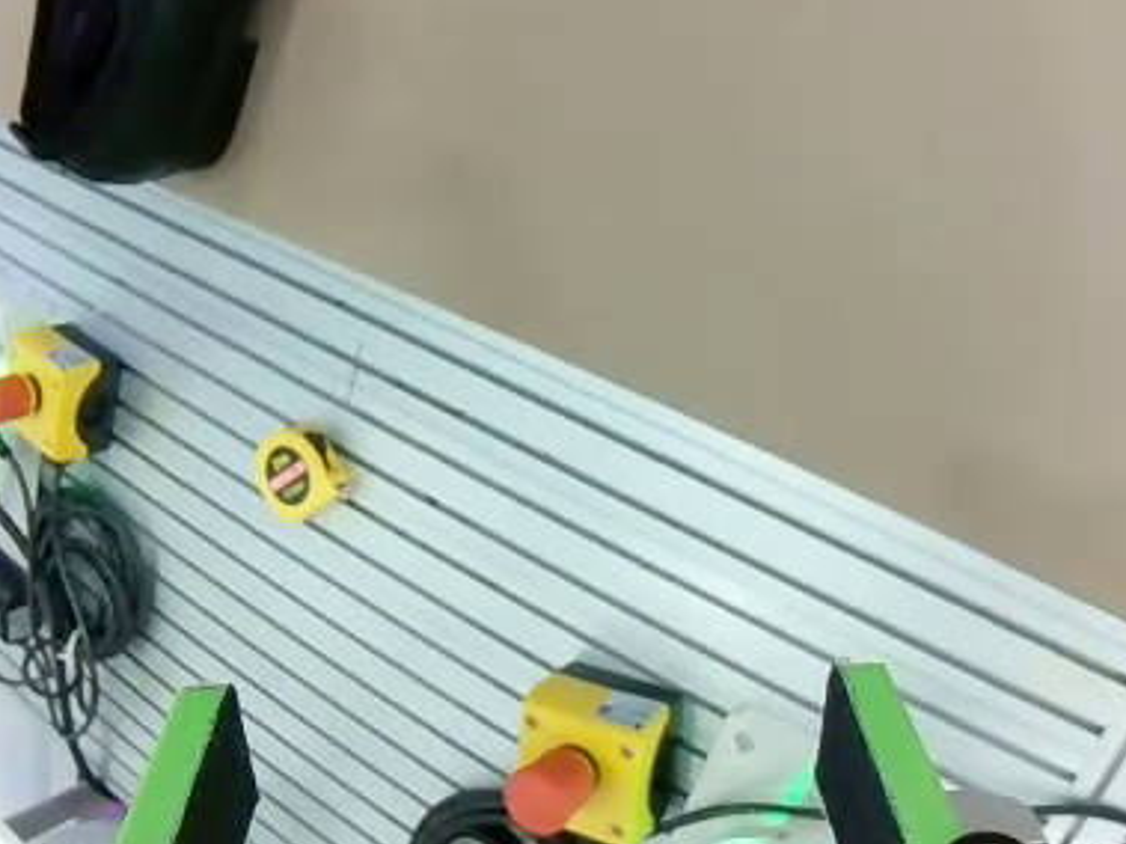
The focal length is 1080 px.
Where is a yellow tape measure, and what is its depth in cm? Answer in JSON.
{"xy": [301, 471], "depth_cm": 67.7}
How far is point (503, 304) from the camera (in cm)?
43.7
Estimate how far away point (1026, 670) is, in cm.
47.4
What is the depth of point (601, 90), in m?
0.397
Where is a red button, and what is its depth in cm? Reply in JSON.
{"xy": [554, 786], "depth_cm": 51.8}
